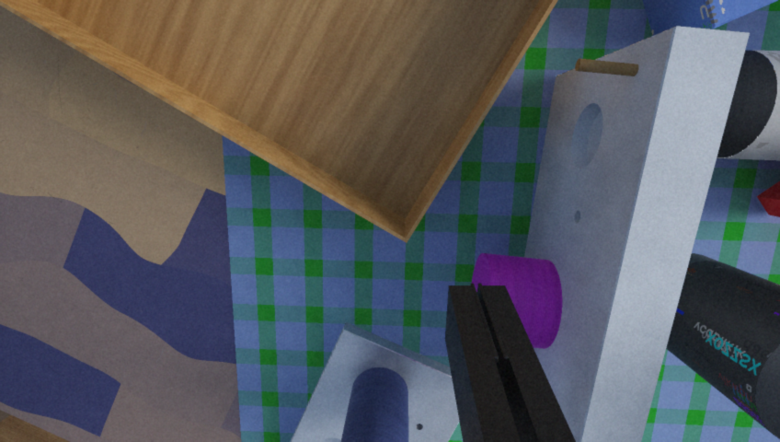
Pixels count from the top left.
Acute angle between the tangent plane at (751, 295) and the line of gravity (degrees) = 0
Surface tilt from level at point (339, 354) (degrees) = 1
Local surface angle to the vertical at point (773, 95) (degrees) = 85
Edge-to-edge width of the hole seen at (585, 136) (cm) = 2.7
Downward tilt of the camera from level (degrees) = 78
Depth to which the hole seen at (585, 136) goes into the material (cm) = 0.7
